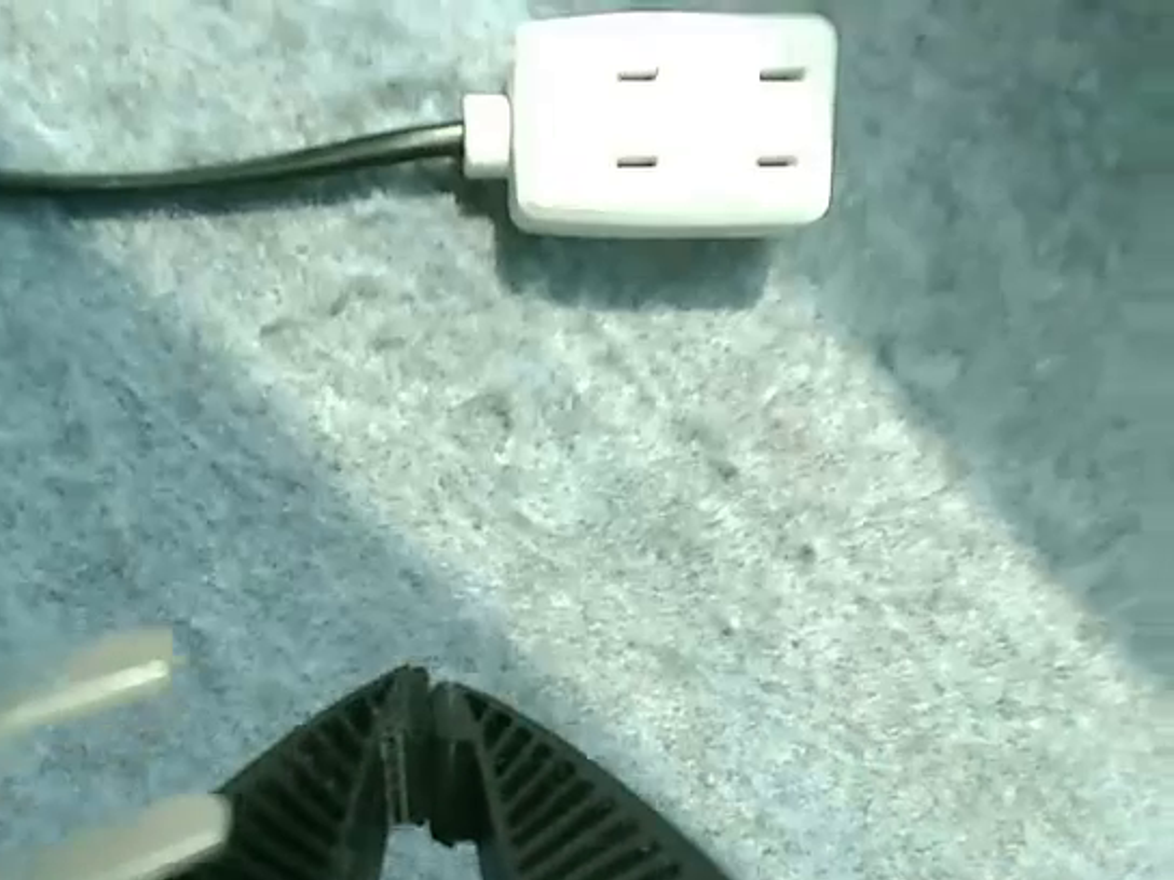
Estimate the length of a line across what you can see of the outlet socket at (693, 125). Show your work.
Physical size ≈ 5.8 cm
Opposite edges: (465, 125), (834, 125)
Apparent size = 834 - 465 = 369 px
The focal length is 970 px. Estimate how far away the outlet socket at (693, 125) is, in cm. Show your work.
Distance from the camera = focal length · physical size / apparent size = 970 · 5.8 / 369 = 15.2 cm
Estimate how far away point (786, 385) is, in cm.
17.9
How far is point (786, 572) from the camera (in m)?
0.185
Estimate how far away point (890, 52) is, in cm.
17.2
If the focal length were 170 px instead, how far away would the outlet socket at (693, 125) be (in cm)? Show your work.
Distance from the camera = focal length · physical size / apparent size = 170 · 5.8 / 369 = 2.7 cm
